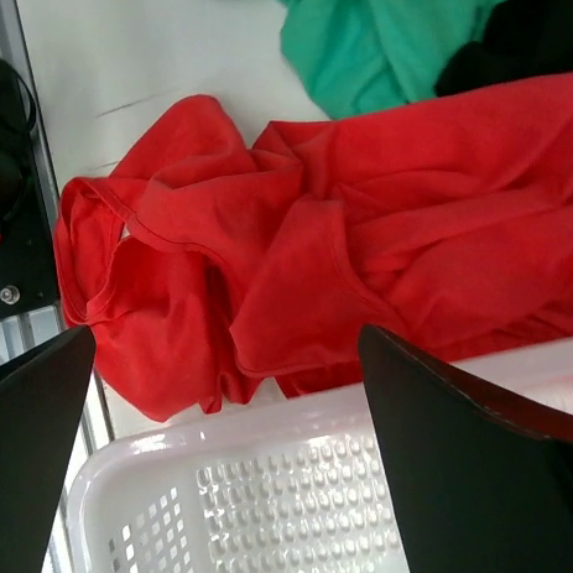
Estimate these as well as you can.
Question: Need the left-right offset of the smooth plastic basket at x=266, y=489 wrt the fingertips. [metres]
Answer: 0.028 right

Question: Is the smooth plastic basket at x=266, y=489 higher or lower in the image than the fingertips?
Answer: lower

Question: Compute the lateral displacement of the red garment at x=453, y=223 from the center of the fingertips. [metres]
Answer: 0.139 right

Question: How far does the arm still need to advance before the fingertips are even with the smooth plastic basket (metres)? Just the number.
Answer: 0.018

